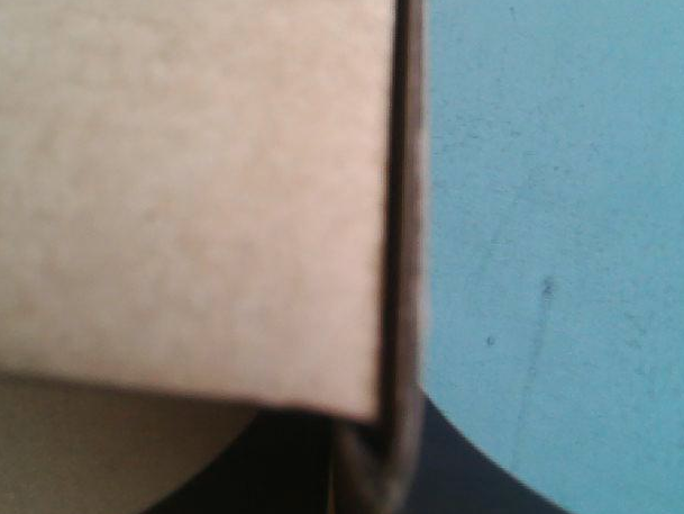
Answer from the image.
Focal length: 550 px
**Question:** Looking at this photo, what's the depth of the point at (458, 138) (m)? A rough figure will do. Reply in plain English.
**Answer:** It's about 0.27 metres away.

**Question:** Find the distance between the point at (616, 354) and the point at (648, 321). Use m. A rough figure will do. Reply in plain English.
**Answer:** They're about 0.02 metres apart.

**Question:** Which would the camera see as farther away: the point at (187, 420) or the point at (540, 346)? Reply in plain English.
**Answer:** The point at (540, 346) is the farther one.

